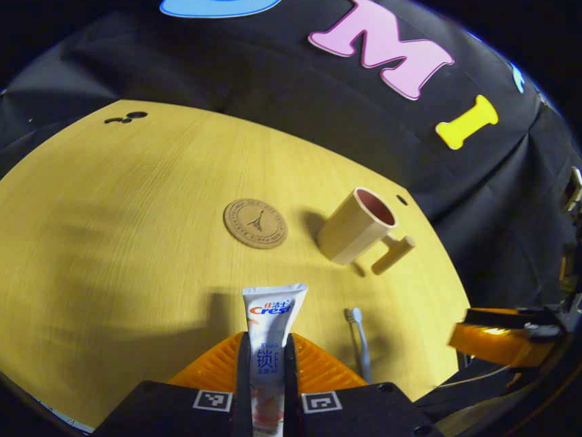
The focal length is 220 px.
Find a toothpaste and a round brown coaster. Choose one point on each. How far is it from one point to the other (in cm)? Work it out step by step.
Toothpaste: at (272, 330), depth ~ 12.9 cm
Round brown coaster: at (256, 223), depth ~ 29.1 cm
Offset across the image ~ 9.6 cm
Depth offset = 29.1 - 12.9 = 16.2 cm
Distance = sqrt(offset across the image**2 + depth offset**2) = sqrt(9.6**2 + 16.2**2) = 18.8 cm
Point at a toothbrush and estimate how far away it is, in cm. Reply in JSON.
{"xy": [363, 350], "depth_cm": 21.7}
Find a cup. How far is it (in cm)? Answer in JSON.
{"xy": [359, 228], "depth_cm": 25.2}
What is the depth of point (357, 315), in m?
0.25
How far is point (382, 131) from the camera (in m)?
0.52
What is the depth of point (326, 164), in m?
0.54
